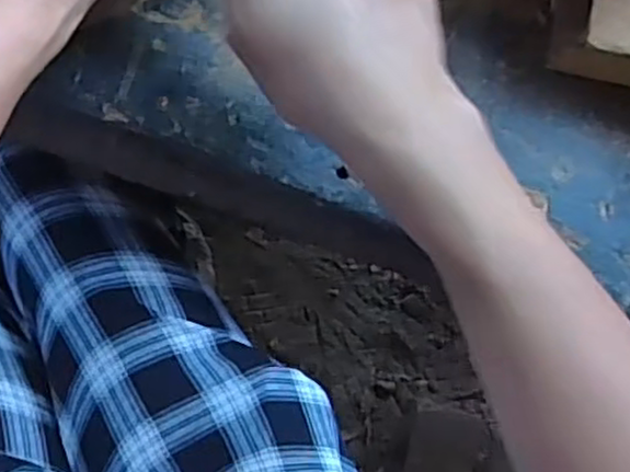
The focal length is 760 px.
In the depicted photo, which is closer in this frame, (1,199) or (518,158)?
(518,158)

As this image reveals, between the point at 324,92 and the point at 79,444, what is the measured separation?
0.32 meters

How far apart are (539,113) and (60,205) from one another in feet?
1.00

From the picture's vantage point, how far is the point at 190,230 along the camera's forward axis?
0.99 meters

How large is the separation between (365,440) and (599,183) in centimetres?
67.5

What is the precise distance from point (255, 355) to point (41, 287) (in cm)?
15.1

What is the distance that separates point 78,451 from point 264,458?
0.14 m

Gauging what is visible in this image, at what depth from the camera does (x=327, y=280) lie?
106.1 centimetres

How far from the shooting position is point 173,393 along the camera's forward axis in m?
0.47

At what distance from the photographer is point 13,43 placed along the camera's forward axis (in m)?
0.27

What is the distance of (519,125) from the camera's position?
443mm

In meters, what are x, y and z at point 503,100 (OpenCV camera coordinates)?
(0.103, -0.076, 0.441)

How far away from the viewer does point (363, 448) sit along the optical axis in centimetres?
104.5

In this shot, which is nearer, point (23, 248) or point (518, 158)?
point (518, 158)

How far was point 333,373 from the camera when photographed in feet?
3.46

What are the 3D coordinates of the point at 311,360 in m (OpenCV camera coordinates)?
(-0.008, 0.173, 1.054)

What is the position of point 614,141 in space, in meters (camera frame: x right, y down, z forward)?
(0.167, -0.053, 0.456)

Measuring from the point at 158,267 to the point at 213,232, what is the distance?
511mm

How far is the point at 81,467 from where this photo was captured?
0.49 m

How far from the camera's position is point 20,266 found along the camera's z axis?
0.50 metres
